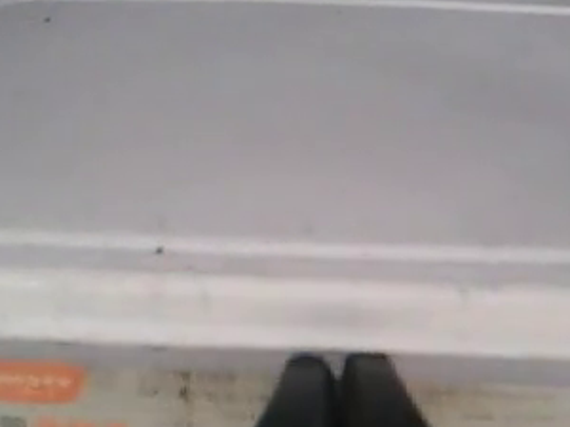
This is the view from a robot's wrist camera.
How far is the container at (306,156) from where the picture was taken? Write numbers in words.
Sixteen centimetres
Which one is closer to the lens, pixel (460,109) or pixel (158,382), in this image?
Pixel (158,382)
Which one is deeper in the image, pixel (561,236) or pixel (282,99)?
Pixel (282,99)
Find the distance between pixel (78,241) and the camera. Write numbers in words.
Fourteen centimetres
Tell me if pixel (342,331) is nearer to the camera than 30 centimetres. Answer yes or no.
Yes
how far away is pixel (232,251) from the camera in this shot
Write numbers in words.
Thirteen centimetres
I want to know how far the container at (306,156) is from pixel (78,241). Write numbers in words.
Four centimetres
